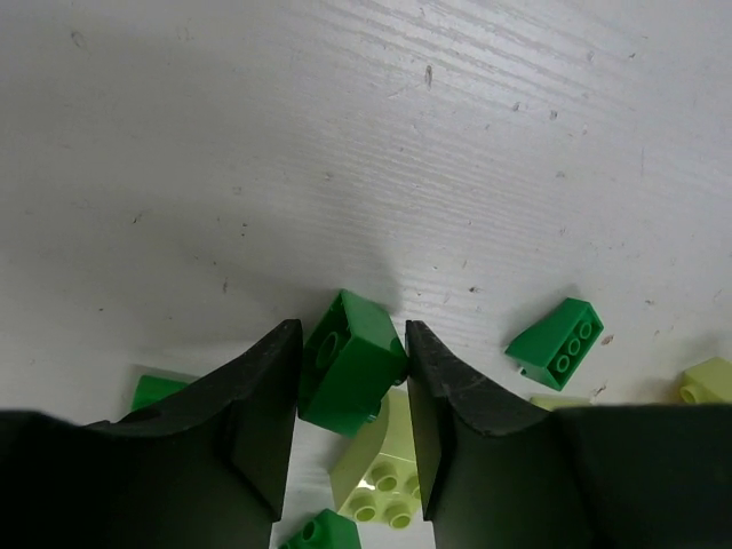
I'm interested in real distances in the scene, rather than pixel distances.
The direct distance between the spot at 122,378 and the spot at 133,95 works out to 8.8 cm.
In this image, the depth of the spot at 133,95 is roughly 11.4 cm.
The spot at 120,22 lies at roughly 10.7 cm from the camera.
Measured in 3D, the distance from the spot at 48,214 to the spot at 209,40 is 6.4 cm.
